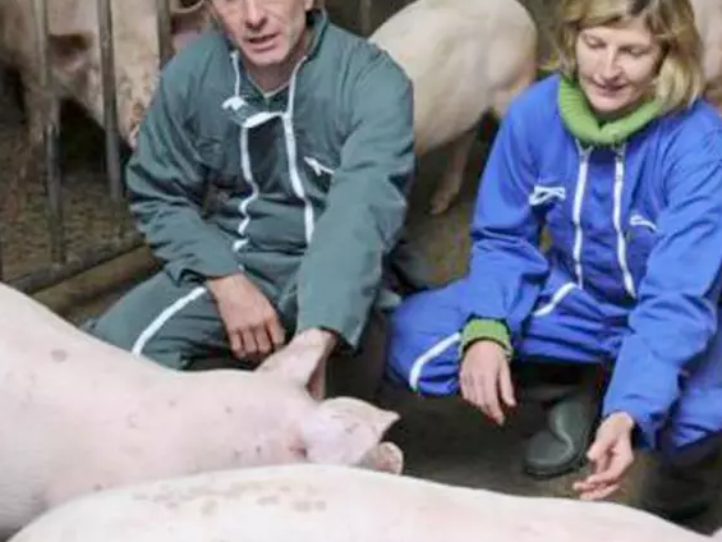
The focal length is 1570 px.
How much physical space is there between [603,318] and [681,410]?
10.1 inches

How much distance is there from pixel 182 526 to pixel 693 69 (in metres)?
1.24

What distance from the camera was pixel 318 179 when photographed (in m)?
2.73

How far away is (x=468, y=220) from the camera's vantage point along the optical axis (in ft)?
13.0

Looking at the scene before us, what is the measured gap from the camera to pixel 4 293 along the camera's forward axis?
222 centimetres

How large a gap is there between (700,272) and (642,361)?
184 millimetres

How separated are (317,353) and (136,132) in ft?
4.76

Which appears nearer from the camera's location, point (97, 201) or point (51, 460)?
point (51, 460)

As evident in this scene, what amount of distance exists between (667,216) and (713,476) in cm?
50

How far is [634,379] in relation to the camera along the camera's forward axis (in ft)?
7.32

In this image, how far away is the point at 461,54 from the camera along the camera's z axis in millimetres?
3773

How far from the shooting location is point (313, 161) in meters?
2.71

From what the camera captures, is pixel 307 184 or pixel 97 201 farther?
pixel 97 201

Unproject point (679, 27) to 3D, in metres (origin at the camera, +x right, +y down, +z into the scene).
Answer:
(0.49, -0.37, 2.41)

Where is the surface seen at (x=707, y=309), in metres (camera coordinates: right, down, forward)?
(0.52, 0.06, 2.34)

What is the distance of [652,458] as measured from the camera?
2756 millimetres

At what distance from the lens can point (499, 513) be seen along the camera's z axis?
5.61 ft

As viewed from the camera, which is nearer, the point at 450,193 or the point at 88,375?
the point at 88,375

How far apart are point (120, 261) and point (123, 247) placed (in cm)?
10

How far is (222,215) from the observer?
2.81 m

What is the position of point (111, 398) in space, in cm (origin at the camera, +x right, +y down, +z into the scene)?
(-33, 17, 204)

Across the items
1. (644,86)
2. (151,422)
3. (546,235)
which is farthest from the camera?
(546,235)

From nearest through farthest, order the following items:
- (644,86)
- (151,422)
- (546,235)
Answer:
(151,422) < (644,86) < (546,235)
